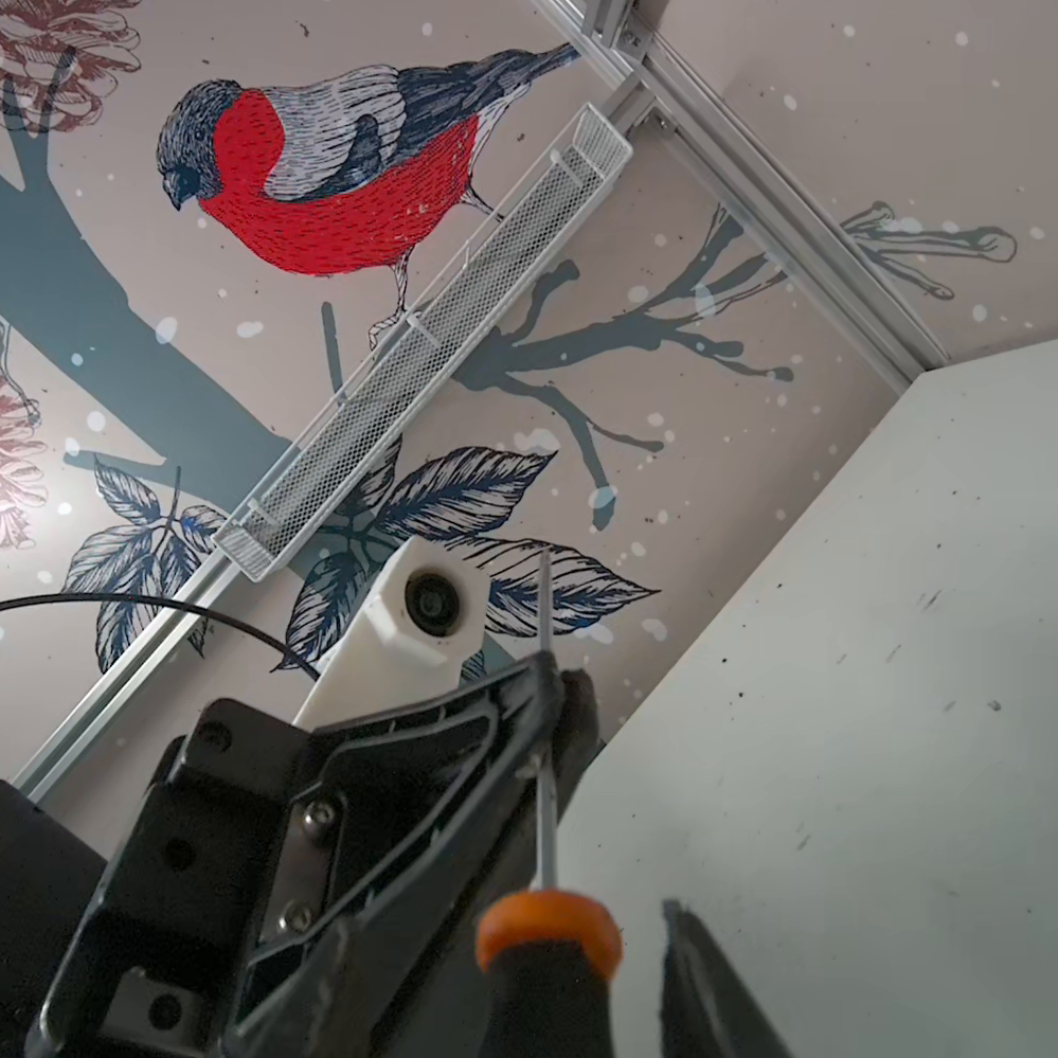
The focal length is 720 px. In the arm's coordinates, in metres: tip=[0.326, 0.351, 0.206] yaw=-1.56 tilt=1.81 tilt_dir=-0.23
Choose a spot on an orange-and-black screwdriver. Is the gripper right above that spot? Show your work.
Orange-and-black screwdriver: at (549, 1015)
Spot straight below the gripper: (507, 947)
Error right in the image: about 0.004 m
Error up in the image: about -0.014 m
Image right, in the arm's axes = (cos(yaw), sin(yaw)) = (cos(-1.56), sin(-1.56)) = (0.011, -1.000)
Image up, in the arm's axes = (-sin(yaw), cos(yaw)) = (1.000, 0.011)
Move = error right * image right + error up * image up = 0.004 * (0.011, -1.000) + (-0.014) * (1.000, 0.011) = (-0.014, -0.004) m
Target = tip + move = (0.326, 0.351) + (-0.014, -0.004) = (0.312, 0.347) m
Length of the move = sqrt((-0.014)^2 + (-0.004)^2) = 0.015 m
Lined up (within 0.02 m)? 0.015 < 0.02, so yes
